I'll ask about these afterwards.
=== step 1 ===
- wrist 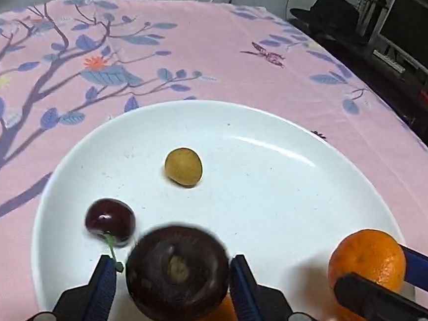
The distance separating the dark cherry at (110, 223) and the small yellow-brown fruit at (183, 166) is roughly 7.0cm.
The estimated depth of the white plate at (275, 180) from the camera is 24.1cm.
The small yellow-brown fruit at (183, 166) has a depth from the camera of 21.0cm.
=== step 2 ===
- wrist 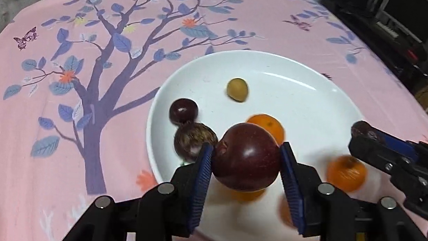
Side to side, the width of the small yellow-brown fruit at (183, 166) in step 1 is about 2.9cm.
